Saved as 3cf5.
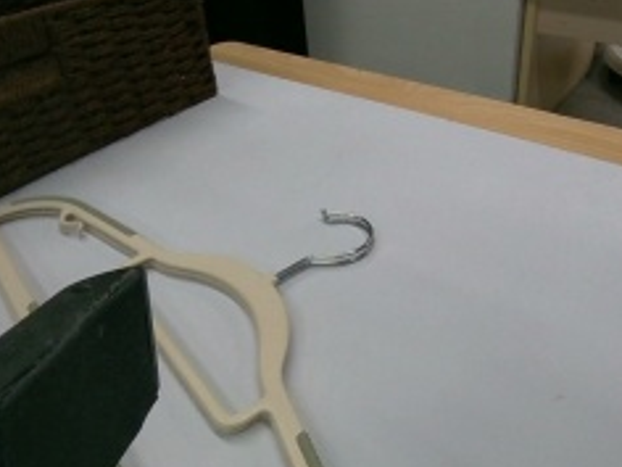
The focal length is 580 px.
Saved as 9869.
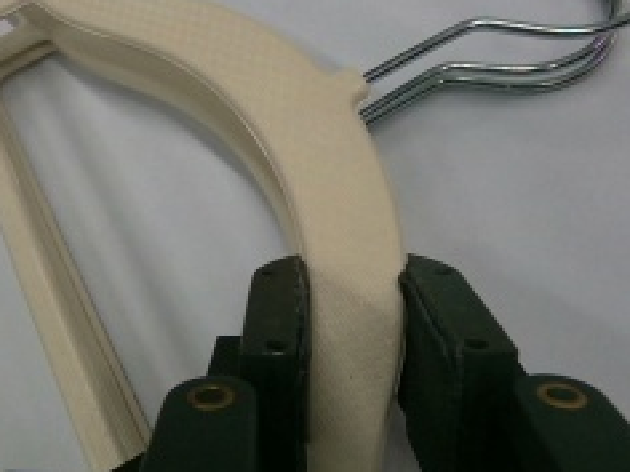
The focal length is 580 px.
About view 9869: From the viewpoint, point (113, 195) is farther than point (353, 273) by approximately 50 mm.
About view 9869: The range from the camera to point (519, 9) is 150 mm.
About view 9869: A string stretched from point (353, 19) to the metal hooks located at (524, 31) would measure 43 mm.
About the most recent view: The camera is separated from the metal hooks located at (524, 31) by 146 mm.
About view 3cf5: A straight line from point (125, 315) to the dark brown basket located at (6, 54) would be 421 mm long.
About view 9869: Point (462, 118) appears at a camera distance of 137 mm.
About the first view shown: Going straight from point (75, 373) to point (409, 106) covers 526 mm.
